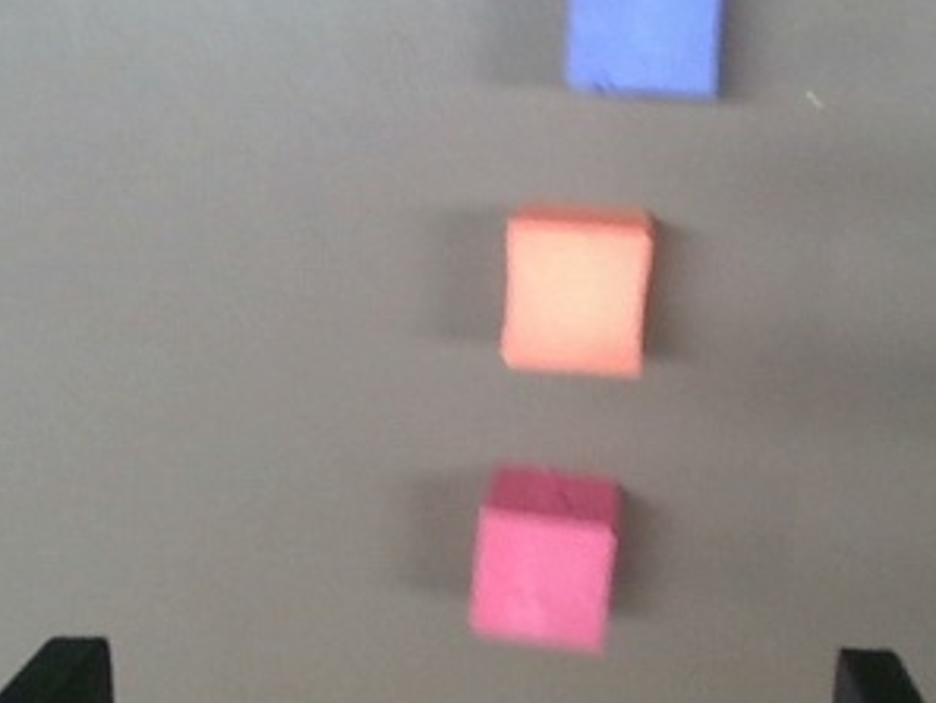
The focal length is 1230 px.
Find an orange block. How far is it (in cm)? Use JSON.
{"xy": [581, 291], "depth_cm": 53.4}
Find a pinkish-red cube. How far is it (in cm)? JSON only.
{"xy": [549, 562], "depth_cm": 55.0}
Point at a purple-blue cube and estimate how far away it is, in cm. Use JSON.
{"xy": [647, 23], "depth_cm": 50.4}
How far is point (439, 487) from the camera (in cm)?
60.7
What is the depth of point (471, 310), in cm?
59.1
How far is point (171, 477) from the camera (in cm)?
61.5
